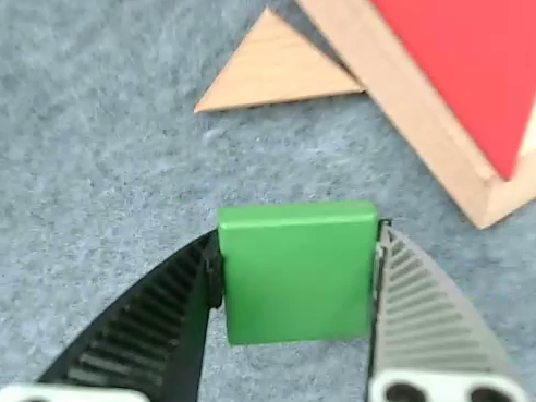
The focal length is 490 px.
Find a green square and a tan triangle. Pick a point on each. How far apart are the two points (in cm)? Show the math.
Green square: pixel (299, 259), depth ≈ 11.9 cm
Tan triangle: pixel (277, 67), depth ≈ 13.3 cm
Offset across the image ≈ 5.0 cm
Depth offset = 13.3 - 11.9 = 1.4 cm
Straight-line distance = √(offset across the image² + depth offset²) = √(5.0² + 1.4²) = 5.2 cm
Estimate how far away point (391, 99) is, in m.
0.137
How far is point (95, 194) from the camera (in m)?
0.163
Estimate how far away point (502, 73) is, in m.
0.134
